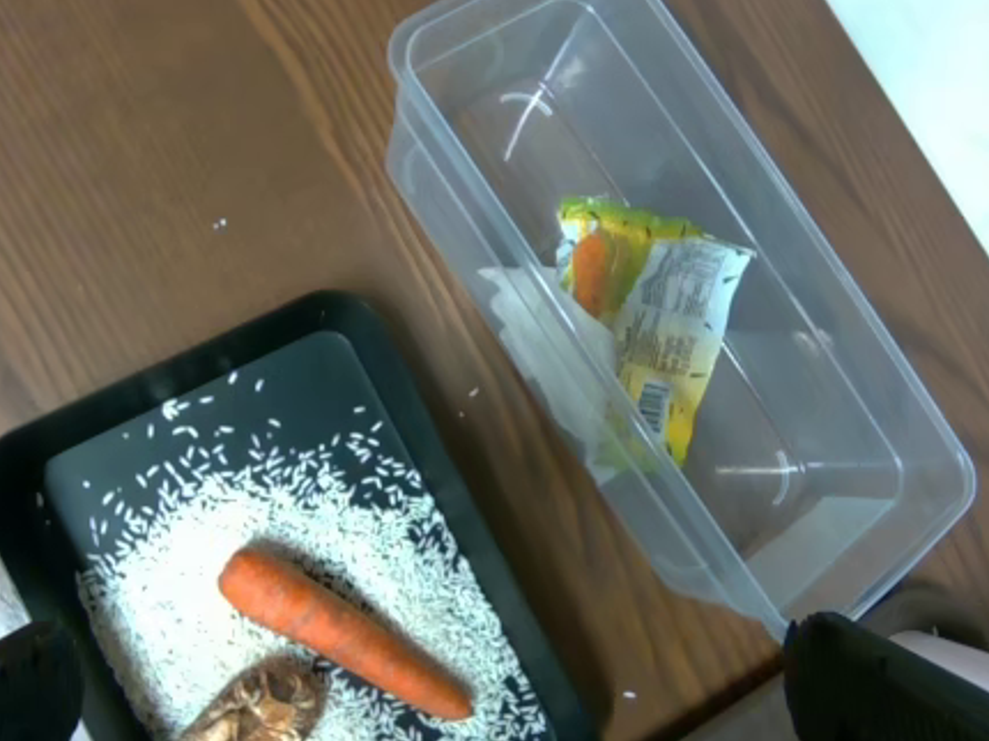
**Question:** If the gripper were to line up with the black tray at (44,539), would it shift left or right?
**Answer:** left

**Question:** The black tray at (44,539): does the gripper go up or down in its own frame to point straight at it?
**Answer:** down

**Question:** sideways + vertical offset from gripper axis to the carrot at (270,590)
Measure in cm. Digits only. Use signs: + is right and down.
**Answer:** [-7, 15]

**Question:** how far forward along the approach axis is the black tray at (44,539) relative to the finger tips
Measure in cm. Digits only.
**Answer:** 20

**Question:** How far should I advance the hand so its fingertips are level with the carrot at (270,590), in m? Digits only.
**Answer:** 0.19

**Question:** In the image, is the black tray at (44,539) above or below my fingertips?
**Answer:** above

